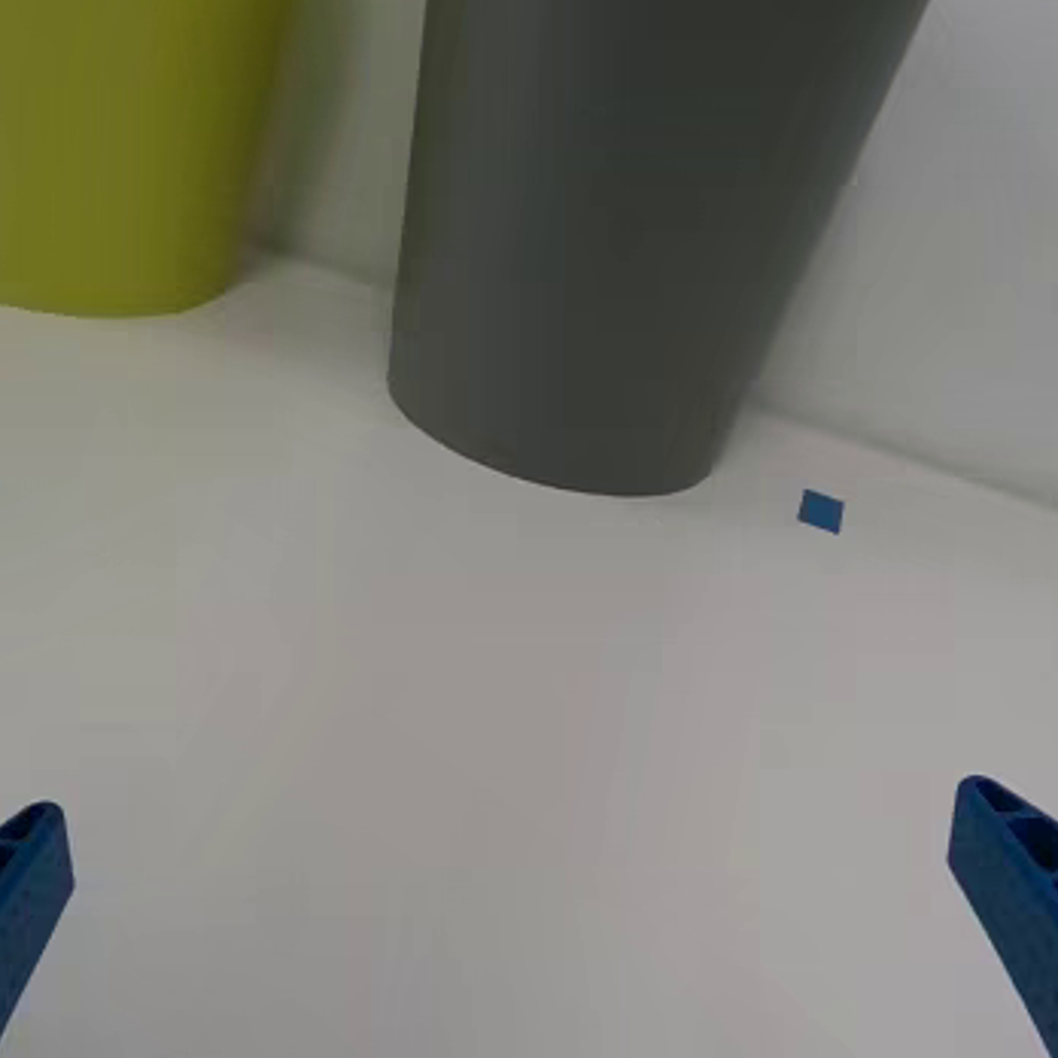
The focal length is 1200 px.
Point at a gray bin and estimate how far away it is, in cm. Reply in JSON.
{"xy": [624, 144], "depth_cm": 42.3}
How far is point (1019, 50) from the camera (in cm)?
54.2
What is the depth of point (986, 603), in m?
0.495
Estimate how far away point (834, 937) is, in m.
0.303
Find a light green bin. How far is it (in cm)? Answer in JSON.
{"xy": [77, 7], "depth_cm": 45.9}
